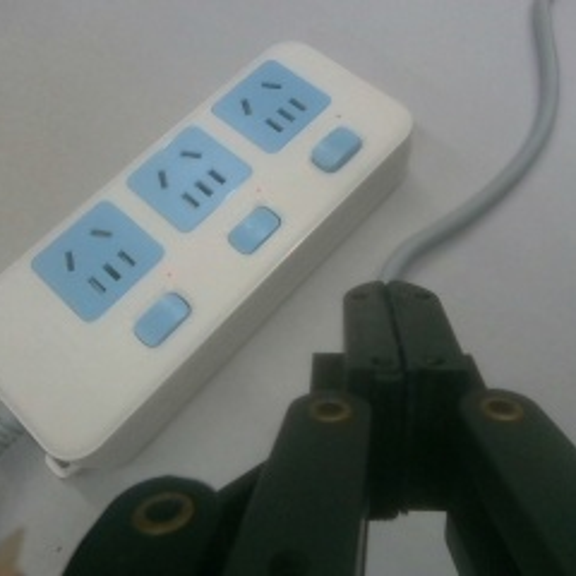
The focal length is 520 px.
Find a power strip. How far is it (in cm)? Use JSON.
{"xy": [102, 330], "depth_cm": 16.3}
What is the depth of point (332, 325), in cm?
19.2
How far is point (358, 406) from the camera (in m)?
0.07
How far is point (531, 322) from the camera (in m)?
0.19
